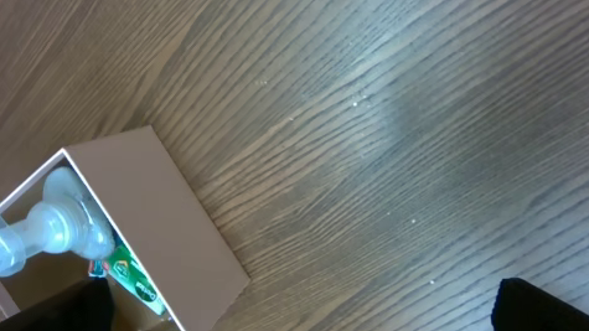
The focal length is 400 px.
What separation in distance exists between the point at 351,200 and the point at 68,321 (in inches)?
11.36

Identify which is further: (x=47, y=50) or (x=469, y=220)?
(x=47, y=50)

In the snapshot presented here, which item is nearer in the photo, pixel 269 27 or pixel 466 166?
pixel 466 166

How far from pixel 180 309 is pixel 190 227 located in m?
0.080

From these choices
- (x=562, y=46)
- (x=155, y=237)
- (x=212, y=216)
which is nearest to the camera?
(x=562, y=46)

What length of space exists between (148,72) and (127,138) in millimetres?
70

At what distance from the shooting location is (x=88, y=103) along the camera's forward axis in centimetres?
42.7

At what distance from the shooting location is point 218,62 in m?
0.364

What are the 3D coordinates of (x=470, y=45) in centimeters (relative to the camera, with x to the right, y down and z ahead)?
(13.0, -8.9, 29.2)

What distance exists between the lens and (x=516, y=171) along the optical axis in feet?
0.996

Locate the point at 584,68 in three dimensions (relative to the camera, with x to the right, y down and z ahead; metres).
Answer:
(0.200, -0.067, 0.272)

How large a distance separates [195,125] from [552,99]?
0.300 m

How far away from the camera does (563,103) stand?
0.925 ft

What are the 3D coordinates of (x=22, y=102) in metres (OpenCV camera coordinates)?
(-0.312, -0.073, 0.458)

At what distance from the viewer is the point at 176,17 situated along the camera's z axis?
14.43 inches

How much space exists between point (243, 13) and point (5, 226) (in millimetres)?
240

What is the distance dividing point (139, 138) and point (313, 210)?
0.586 ft

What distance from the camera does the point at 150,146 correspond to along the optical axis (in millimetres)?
391

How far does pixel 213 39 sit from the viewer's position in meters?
0.359

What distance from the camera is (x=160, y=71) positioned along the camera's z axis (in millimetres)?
386

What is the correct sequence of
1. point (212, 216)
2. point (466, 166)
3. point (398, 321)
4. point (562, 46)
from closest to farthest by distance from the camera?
point (562, 46) < point (466, 166) < point (398, 321) < point (212, 216)

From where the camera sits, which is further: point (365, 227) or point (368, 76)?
point (365, 227)

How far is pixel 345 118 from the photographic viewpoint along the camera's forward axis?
338mm
